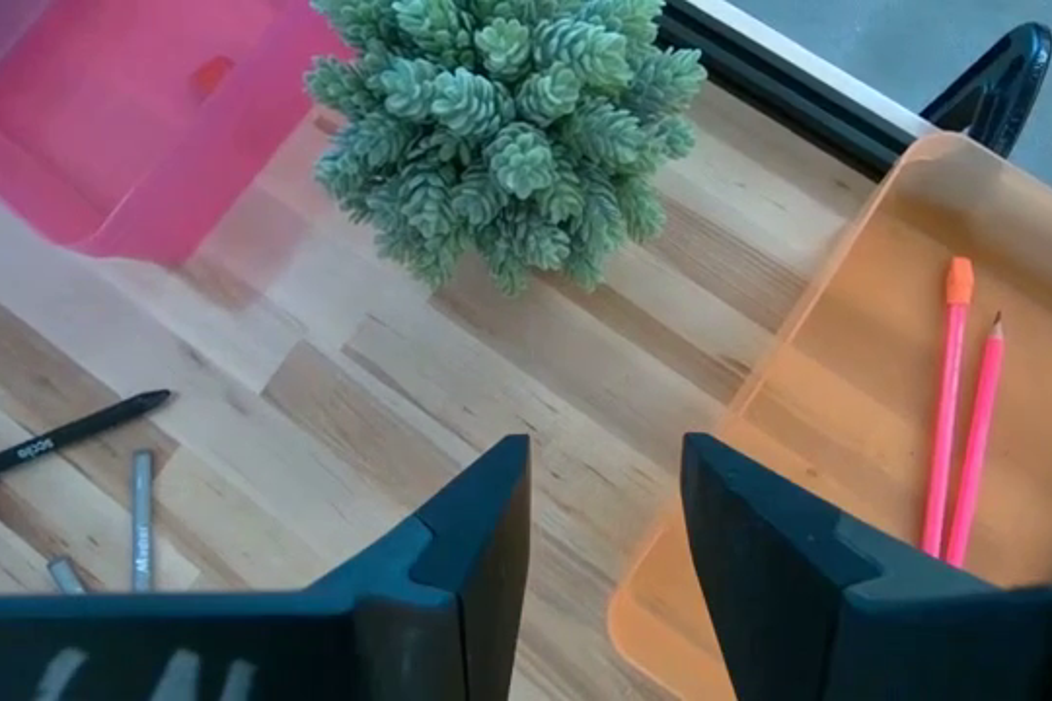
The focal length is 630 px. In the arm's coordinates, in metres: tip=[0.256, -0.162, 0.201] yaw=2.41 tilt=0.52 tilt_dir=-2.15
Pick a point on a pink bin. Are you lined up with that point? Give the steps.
Pink bin: at (63, 108)
Going straight down, the gripper lands at: (613, 455)
Gap right in the image ≈ -0.312 m
Gap up in the image ≈ 0.195 m
Image right, in the arm's axes = (cos(yaw), sin(yaw)) = (cos(2.41), sin(2.41)) = (-0.744, 0.668)
Image up, in the arm's axes = (-sin(yaw), cos(yaw)) = (-0.668, -0.744)
Move = gap right × image right + gap up × image up = -0.312 × (-0.744, 0.668) + 0.195 × (-0.668, -0.744) = (0.102, -0.353) m
Target = tip + move = (0.256, -0.162) + (0.102, -0.353) = (0.358, -0.515) m
Length of the move = √(0.102² + (-0.353)²) = 0.367 m
Lined up (within 0.02 m)? 0.367 ≥ 0.02, so no
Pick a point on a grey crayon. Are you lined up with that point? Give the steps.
Grey crayon: at (141, 476)
Going straight down, the gripper lands at: (613, 455)
Gap right in the image ≈ -0.245 m
Gap up in the image ≈ -0.013 m
Image right, in the arm's axes = (cos(yaw), sin(yaw)) = (cos(2.41), sin(2.41)) = (-0.744, 0.668)
Image up, in the arm's axes = (-sin(yaw), cos(yaw)) = (-0.668, -0.744)
Move = gap right × image right + gap up × image up = -0.245 × (-0.744, 0.668) + (-0.013) × (-0.668, -0.744) = (0.191, -0.154) m
Target = tip + move = (0.256, -0.162) + (0.191, -0.154) = (0.447, -0.316) m
Length of the move = √(0.191² + (-0.154)²) = 0.245 m
Lined up (within 0.02 m)? 0.245 ≥ 0.02, so no
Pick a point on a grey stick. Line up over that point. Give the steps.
Grey stick: at (63, 573)
Going straight down, the gripper lands at: (613, 455)
Gap right in the image ≈ -0.283 m
Gap up in the image ≈ -0.062 m
Image right, in the arm's axes = (cos(yaw), sin(yaw)) = (cos(2.41), sin(2.41)) = (-0.744, 0.668)
Image up, in the arm's axes = (-sin(yaw), cos(yaw)) = (-0.668, -0.744)
Move = gap right × image right + gap up × image up = -0.283 × (-0.744, 0.668) + (-0.062) × (-0.668, -0.744) = (0.252, -0.143) m
Target = tip + move = (0.256, -0.162) + (0.252, -0.143) = (0.508, -0.305) m
Length of the move = √(0.252² + (-0.143)²) = 0.290 m
Lined up before moving (within 0.02 m)? 0.290 ≥ 0.02, so no
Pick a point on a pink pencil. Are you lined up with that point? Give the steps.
Pink pencil: at (994, 351)
Going straight down, the gripper lands at: (613, 455)
Gap right in the image ≈ 0.188 m
Gap up in the image ≈ 0.050 m
Image right, in the arm's axes = (cos(yaw), sin(yaw)) = (cos(2.41), sin(2.41)) = (-0.744, 0.668)
Image up, in the arm's axes = (-sin(yaw), cos(yaw)) = (-0.668, -0.744)
Move = gap right × image right + gap up × image up = 0.188 × (-0.744, 0.668) + 0.050 × (-0.668, -0.744) = (-0.173, 0.088) m
Target = tip + move = (0.256, -0.162) + (-0.173, 0.088) = (0.083, -0.074) m
Length of the move = √((-0.173)² + 0.088²) = 0.194 m
Lined up (within 0.02 m)? 0.194 ≥ 0.02, so no
